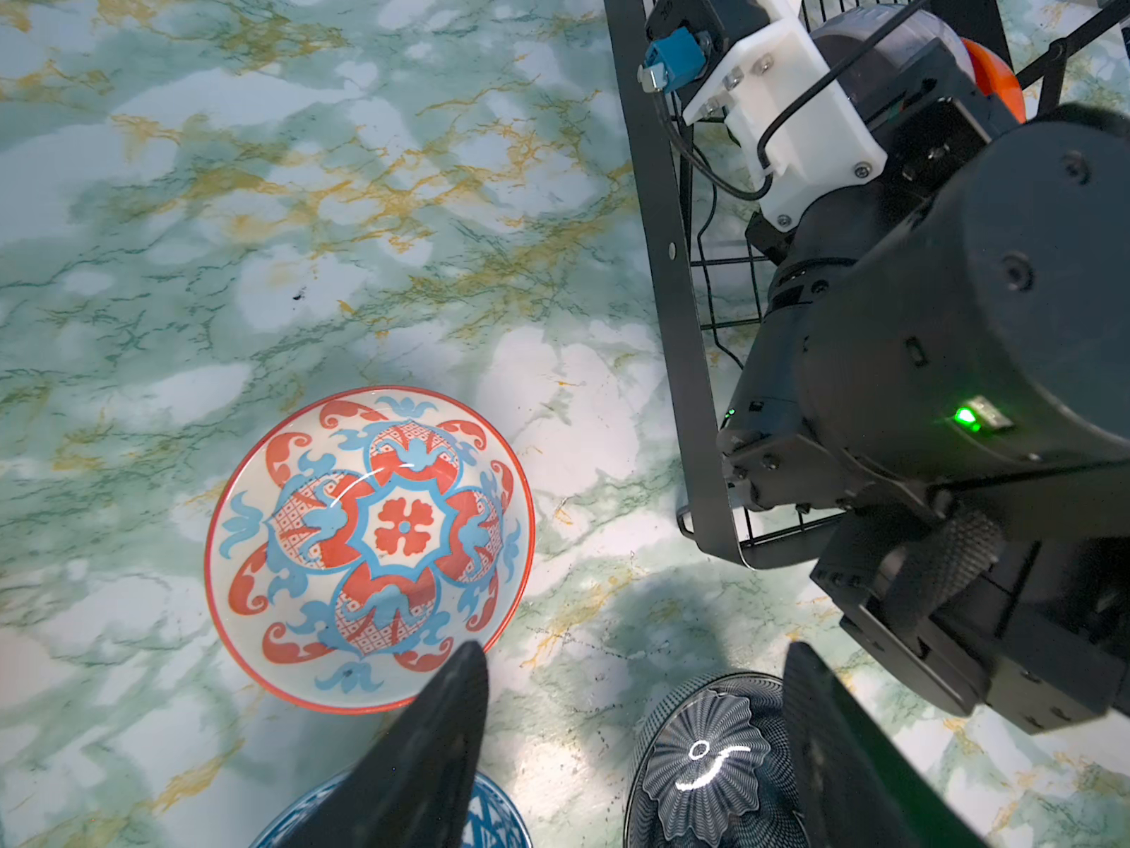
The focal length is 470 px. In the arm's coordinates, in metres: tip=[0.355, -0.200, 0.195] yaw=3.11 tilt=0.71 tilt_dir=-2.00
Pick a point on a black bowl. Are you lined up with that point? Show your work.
Black bowl: at (712, 763)
Spot straight below the gripper: (536, 571)
Error right in the picture ≈ 0.108 m
Error up in the picture ≈ -0.110 m
Picture right, in the arm's axes = (cos(yaw), sin(yaw)) = (cos(3.11), sin(3.11)) = (-1.000, 0.032)
Picture up, in the arm's axes = (-sin(yaw), cos(yaw)) = (-0.032, -1.000)
Move = error right * picture right + error up * picture up = 0.108 * (-1.000, 0.032) + (-0.110) * (-0.032, -1.000) = (-0.104, 0.113) m
Goal = tip + move = (0.355, -0.200) + (-0.104, 0.113) = (0.251, -0.087) m
Distance to move = sqrt((-0.104)^2 + 0.113^2) = 0.154 m
Lined up (within 0.02 m)? 0.154 >= 0.02, so no
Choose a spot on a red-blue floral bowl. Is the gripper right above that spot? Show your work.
Red-blue floral bowl: at (370, 546)
Spot straight below the gripper: (536, 571)
Error right in the picture ≈ -0.076 m
Error up in the picture ≈ 0.009 m
Picture right, in the arm's axes = (cos(yaw), sin(yaw)) = (cos(3.11), sin(3.11)) = (-1.000, 0.032)
Picture up, in the arm's axes = (-sin(yaw), cos(yaw)) = (-0.032, -1.000)
Move = error right * picture right + error up * picture up = -0.076 * (-1.000, 0.032) + 0.009 * (-0.032, -1.000) = (0.076, -0.011) m
Goal = tip + move = (0.355, -0.200) + (0.076, -0.011) = (0.431, -0.211) m
Distance to move = sqrt(0.076^2 + (-0.011)^2) = 0.077 m
Lined up (within 0.02 m)? 0.077 >= 0.02, so no
